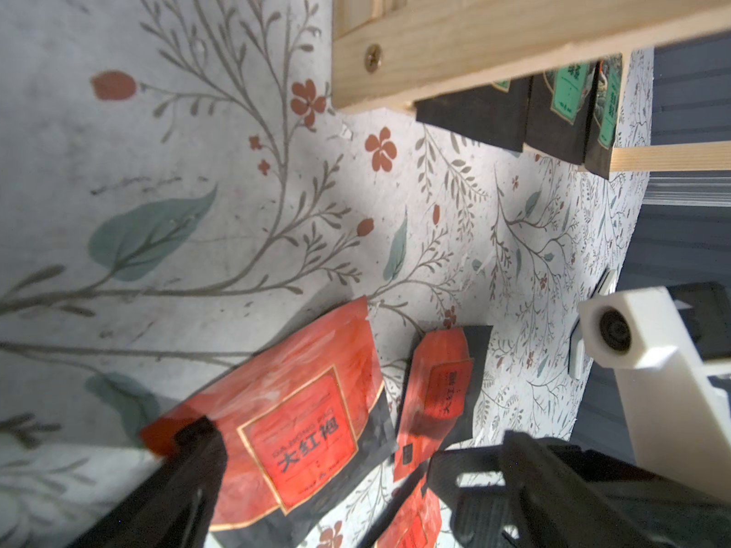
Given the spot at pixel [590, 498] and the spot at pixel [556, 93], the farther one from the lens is the spot at pixel [556, 93].
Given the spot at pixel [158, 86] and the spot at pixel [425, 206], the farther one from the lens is the spot at pixel [425, 206].
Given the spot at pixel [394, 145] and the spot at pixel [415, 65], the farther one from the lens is the spot at pixel [394, 145].
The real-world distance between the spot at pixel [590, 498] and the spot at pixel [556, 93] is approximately 17.1 cm.
